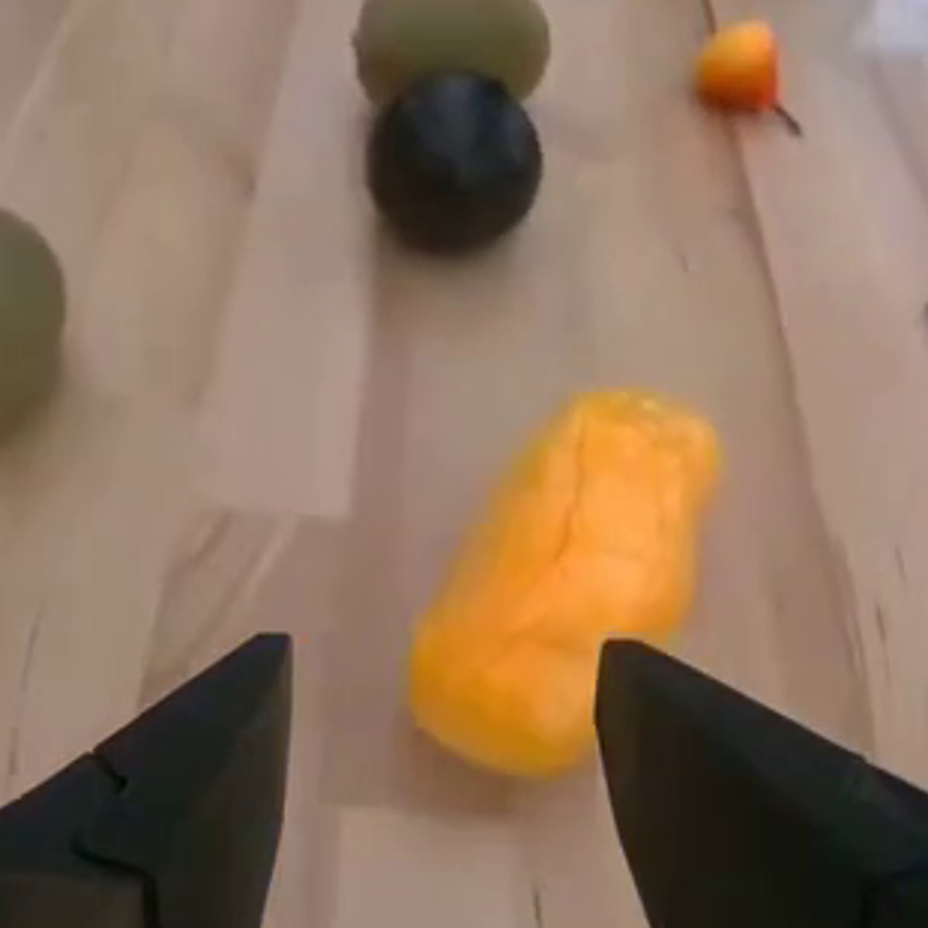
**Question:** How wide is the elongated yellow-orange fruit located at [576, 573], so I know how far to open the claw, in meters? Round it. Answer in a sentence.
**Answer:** A gripper closing on the elongated yellow-orange fruit located at [576, 573] needs an opening of about 0.05 meters.

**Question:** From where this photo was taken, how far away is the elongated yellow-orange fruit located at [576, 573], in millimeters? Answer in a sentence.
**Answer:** The elongated yellow-orange fruit located at [576, 573] sits 206 millimeters from the camera.

